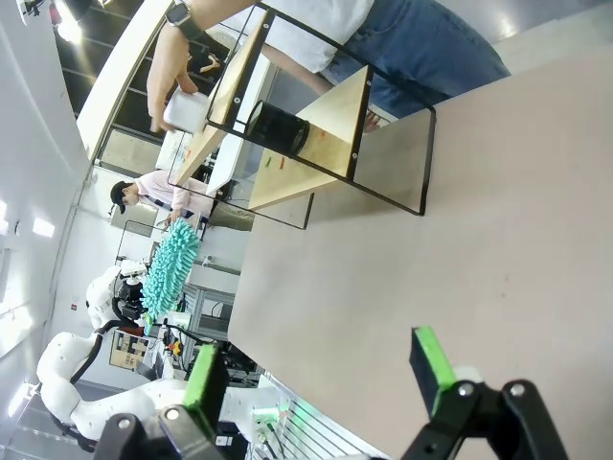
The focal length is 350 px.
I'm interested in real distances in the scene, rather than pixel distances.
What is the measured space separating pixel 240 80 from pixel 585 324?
47.8 centimetres

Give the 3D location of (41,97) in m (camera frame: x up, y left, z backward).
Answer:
(1.249, 2.375, -2.252)

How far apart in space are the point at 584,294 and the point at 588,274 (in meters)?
0.022

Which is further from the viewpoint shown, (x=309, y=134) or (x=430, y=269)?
(x=309, y=134)

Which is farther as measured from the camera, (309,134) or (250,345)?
(250,345)

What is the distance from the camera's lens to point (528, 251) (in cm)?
35.7

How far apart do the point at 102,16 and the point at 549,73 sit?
6.033 metres

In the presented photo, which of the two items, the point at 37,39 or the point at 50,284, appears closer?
the point at 37,39

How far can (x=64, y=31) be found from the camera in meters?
3.301

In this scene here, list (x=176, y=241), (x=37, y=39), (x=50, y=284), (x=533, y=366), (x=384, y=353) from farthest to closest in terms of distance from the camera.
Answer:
(x=50, y=284), (x=37, y=39), (x=176, y=241), (x=384, y=353), (x=533, y=366)

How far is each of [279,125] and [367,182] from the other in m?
0.214

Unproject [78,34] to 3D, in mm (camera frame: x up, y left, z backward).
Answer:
(3140, 3547, -3830)

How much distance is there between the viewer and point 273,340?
2.839ft

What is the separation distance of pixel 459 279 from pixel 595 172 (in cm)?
23.3

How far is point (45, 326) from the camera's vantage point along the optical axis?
4.212 meters

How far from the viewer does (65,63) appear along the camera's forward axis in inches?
151.01

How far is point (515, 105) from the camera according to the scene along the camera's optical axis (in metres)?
0.414

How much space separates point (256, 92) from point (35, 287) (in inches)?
160.95

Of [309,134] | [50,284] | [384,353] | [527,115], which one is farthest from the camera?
[50,284]

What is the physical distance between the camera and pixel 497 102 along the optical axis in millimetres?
447

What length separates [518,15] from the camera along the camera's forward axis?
1.246 metres

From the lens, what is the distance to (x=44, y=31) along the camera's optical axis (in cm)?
171.1

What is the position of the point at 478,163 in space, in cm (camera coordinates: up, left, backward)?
(10.9, -25.3, -46.1)
